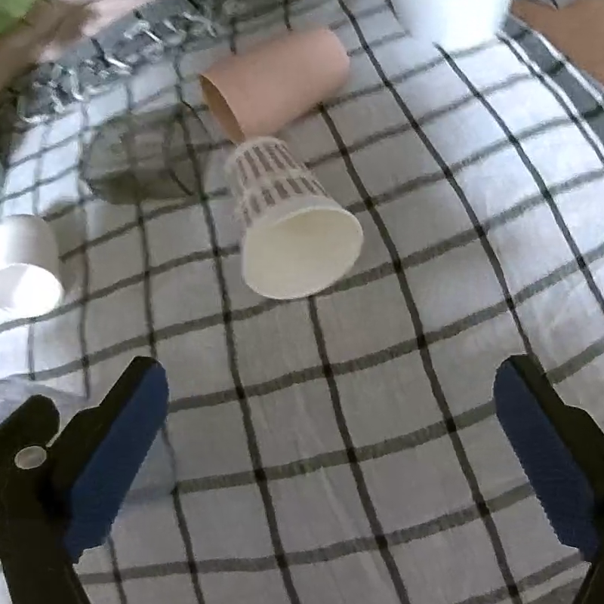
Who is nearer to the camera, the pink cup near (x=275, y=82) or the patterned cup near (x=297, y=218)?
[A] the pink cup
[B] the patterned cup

B

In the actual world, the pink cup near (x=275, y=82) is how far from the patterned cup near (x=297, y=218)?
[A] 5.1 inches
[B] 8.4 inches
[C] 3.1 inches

A

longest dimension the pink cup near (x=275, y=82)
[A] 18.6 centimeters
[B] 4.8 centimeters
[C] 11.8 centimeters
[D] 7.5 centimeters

C

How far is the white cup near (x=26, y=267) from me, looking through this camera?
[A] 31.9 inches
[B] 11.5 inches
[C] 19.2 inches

B

